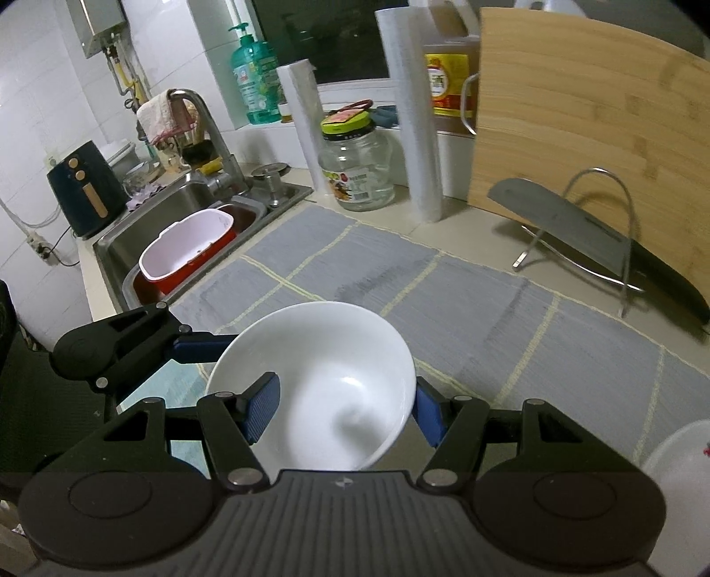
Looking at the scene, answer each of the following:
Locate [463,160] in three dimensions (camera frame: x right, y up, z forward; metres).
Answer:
(0.172, 0.204, 0.419)

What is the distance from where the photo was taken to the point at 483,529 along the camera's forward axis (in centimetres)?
4.1

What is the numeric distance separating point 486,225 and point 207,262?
433 mm

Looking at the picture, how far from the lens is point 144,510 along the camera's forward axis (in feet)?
0.14

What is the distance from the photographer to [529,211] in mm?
304

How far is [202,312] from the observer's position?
16.76 inches

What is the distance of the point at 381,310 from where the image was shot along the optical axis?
35.5 cm

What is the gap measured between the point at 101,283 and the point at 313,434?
2.287ft

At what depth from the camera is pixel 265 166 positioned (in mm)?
726

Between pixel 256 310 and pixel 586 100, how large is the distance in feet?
1.47

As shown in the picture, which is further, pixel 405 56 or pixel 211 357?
pixel 405 56

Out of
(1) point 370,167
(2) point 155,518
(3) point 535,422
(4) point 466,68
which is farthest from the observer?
(1) point 370,167

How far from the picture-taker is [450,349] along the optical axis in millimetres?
302

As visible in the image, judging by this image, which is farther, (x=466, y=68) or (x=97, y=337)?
(x=466, y=68)

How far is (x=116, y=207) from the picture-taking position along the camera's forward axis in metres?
0.88

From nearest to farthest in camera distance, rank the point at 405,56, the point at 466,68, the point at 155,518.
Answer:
the point at 155,518 → the point at 405,56 → the point at 466,68

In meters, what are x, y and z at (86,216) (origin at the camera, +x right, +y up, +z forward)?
(-0.843, 0.284, 0.812)

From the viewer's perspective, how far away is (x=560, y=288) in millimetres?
314

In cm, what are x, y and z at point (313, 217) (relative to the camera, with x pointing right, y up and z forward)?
(-4.8, 13.9, 52.1)

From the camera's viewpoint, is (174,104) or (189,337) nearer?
(189,337)

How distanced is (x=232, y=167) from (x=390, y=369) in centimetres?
65.3

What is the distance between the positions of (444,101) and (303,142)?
24.7 cm

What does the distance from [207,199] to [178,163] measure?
262mm
